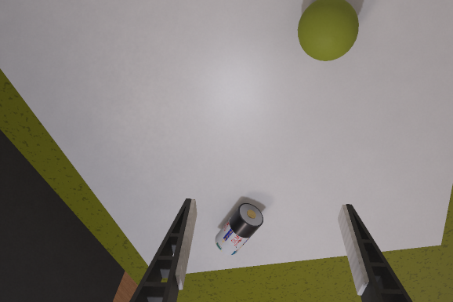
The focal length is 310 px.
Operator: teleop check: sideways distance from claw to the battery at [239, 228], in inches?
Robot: 0.9 in to the left, roughly.
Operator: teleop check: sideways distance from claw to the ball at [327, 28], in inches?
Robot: 1.6 in to the right, roughly.
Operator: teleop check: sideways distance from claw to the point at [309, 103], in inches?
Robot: 1.8 in to the right, roughly.
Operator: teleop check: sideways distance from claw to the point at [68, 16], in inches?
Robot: 6.1 in to the left, roughly.
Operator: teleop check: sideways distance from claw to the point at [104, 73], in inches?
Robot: 5.4 in to the left, roughly.
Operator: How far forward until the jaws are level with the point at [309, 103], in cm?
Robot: Still 16.4 cm.
